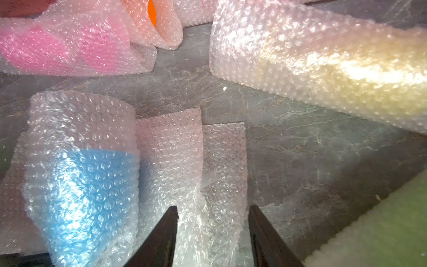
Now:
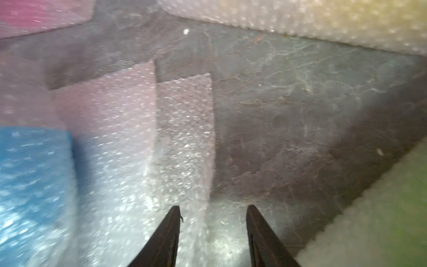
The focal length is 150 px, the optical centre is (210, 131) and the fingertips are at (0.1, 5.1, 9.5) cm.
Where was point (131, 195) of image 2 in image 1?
[179, 215]
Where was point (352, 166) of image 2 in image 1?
[356, 207]
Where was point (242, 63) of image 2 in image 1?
[267, 116]
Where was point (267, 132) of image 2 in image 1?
[287, 172]
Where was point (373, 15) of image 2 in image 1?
[356, 96]
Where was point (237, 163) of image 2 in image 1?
[263, 195]
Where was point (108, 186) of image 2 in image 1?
[161, 204]
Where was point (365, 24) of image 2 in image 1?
[352, 101]
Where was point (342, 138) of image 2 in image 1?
[347, 183]
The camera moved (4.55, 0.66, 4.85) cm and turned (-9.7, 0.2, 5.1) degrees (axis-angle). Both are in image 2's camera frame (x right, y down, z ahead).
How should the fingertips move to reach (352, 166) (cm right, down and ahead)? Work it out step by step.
Match in image 1: (356, 207)
Lens distortion: small
With the camera's turn undone = (356, 207) rotated by (9.7, -0.2, -5.1) degrees = (351, 165)
Parallax in x = 351 − 352 = -1 px, too small to triangulate
Depth ≈ 13.8 cm
Right of the camera = (x − centre x) × depth ÷ focal length = (352 − 210) × 13.8 ÷ 150 = 13.1 cm
Down from the camera = (y − centre y) × depth ÷ focal length = (166 − 131) × 13.8 ÷ 150 = 3.2 cm
Offset = (right, down, depth) − fingertips = (13.1, 3.2, 13.8) − (0.1, 5.1, 9.5) = (13.0, -1.9, 4.3) cm
Between the fingers? no
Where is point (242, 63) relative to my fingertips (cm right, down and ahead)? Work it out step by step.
Match in image 1: (267, 116)
Lens distortion: small
With the camera's turn undone = (267, 116) rotated by (9.7, -0.2, -5.1) degrees = (266, 84)
Parallax in x = 266 − 242 = 24 px
Pixels from centre = 266 − 210 = 56 px
Depth = (focal length × move right − pixels from centre × move ahead) ÷ parallax = (150 × 4.55 − 56 × 4.85) ÷ 24 = (682.5 − 271.6) ÷ 24 = 410.9 ÷ 24 = 17.1 cm
Right of the camera ≈ 3.6 cm
Down from the camera ≈ -7.2 cm
Offset = (right, down, depth) − fingertips = (3.6, -7.2, 17.1) − (0.1, 5.1, 9.5) = (3.5, -12.3, 7.6) cm
Between the fingers? no
